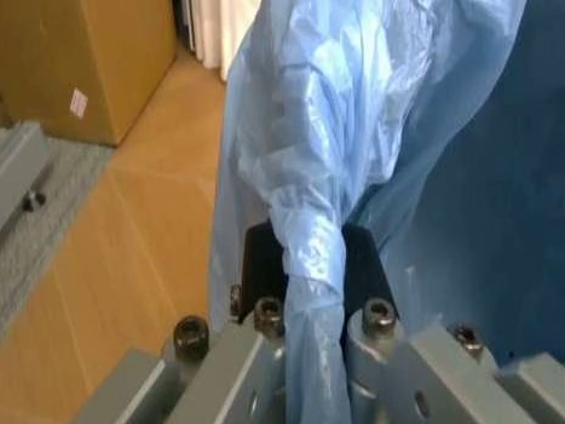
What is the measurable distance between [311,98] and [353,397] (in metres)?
0.056

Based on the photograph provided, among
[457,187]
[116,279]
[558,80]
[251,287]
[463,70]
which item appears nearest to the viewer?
[251,287]

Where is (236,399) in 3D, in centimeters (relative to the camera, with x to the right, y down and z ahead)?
(-0.9, 2.6, 7.3)

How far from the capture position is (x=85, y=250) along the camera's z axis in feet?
2.213

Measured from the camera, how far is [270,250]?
0.370 feet

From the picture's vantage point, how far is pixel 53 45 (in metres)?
0.721

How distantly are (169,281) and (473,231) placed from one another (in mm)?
510

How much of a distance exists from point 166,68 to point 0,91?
36.8cm

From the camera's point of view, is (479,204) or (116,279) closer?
(479,204)

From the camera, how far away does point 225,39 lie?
3.041 ft

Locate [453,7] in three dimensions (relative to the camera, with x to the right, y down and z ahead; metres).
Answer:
(0.062, -0.055, 0.144)

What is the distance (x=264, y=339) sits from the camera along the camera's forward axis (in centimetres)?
8.5

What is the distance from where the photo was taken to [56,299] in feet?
2.010

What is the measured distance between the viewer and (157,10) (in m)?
0.932

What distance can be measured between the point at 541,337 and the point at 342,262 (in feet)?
0.692

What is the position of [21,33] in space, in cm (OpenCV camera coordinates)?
(-49.1, -25.2, 71.7)

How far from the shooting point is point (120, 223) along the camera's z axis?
0.716 meters

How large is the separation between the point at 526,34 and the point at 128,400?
212mm

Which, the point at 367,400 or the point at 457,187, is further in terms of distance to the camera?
the point at 457,187

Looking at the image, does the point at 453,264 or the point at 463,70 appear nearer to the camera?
the point at 463,70

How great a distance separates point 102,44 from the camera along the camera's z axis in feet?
2.421

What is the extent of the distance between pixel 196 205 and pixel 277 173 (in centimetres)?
66.1

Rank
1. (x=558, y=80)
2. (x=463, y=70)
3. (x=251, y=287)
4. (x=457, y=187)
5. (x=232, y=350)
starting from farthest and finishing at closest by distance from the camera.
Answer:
(x=457, y=187), (x=558, y=80), (x=463, y=70), (x=251, y=287), (x=232, y=350)
